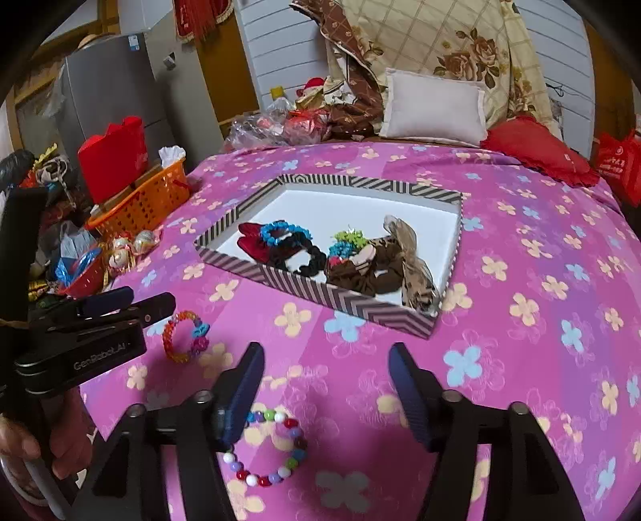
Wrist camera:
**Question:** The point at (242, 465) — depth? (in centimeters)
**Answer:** 14.8 centimeters.

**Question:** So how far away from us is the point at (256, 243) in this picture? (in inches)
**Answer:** 11.4 inches.

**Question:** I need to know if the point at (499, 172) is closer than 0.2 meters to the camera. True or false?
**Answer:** False.

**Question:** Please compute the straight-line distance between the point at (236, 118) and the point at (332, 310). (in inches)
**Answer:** 35.9 inches.

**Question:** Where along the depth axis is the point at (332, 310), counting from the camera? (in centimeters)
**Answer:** 24.2 centimeters.

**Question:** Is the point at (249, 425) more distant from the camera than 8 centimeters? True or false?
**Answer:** True.

